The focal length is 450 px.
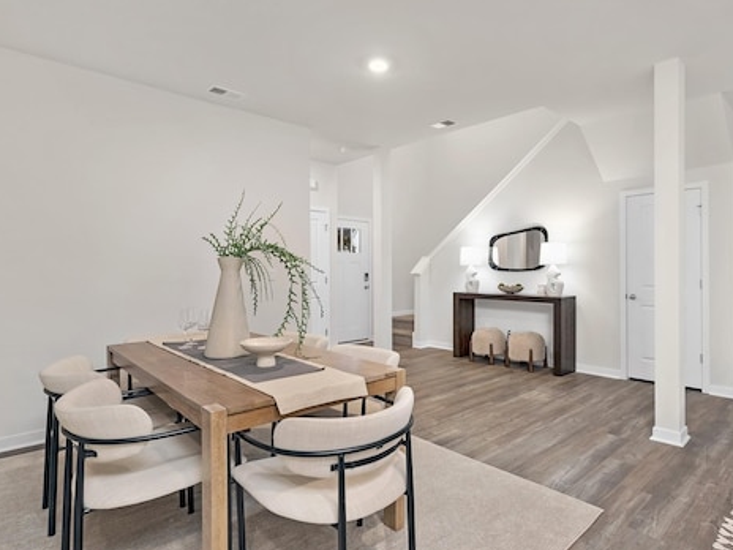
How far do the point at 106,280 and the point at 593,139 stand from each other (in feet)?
14.7

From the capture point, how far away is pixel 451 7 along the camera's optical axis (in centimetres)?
242

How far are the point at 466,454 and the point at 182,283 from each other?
102 inches

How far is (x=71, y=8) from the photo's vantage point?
2.64 metres

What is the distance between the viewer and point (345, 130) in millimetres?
4731

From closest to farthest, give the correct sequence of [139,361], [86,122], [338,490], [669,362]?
[338,490], [139,361], [669,362], [86,122]

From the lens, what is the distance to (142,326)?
3.64 metres

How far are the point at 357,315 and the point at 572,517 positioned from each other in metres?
5.34

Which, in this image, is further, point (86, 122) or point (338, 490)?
point (86, 122)

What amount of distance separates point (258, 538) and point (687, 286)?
4300mm

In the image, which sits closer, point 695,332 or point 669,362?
point 669,362

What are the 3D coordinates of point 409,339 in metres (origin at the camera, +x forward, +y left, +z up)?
(7.26, -0.74, -1.04)

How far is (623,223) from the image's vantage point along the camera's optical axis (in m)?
4.51

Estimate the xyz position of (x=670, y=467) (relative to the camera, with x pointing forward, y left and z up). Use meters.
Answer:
(2.53, -1.83, -1.15)

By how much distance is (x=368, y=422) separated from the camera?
1447mm

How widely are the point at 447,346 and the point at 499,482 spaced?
407 cm

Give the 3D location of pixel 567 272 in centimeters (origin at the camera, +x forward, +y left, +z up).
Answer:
(506, -237, 3)

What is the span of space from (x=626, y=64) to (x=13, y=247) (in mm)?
4262

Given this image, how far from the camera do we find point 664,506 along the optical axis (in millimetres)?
2121

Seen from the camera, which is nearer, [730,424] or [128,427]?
[128,427]

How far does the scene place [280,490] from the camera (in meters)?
1.57

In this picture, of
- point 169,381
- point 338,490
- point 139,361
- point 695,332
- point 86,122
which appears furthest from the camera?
point 695,332

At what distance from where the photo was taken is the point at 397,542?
1.96 m
